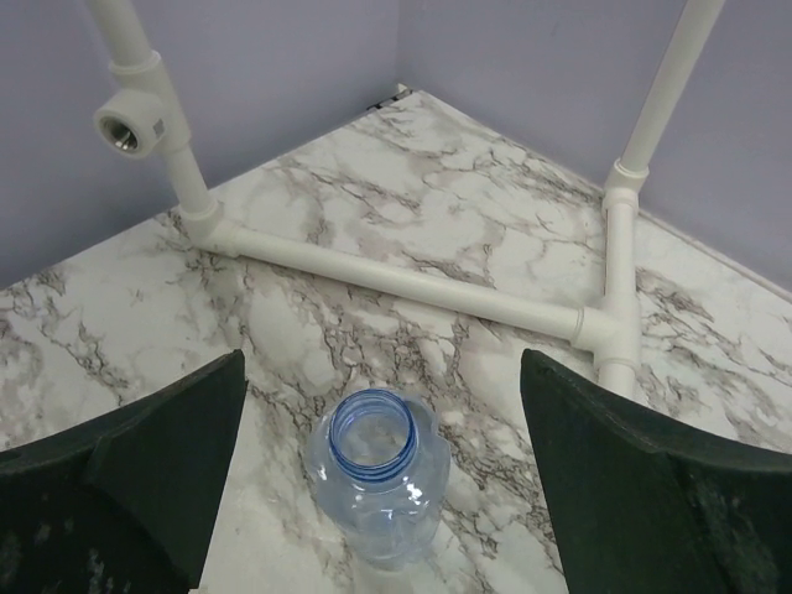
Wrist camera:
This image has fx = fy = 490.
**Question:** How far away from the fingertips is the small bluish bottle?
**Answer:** About 1.6 inches

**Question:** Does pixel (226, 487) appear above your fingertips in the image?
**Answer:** No

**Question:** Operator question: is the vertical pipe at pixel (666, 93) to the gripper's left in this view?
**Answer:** No

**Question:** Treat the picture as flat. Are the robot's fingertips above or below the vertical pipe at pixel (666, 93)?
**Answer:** Below

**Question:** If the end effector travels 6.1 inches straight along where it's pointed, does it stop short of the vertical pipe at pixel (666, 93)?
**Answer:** Yes

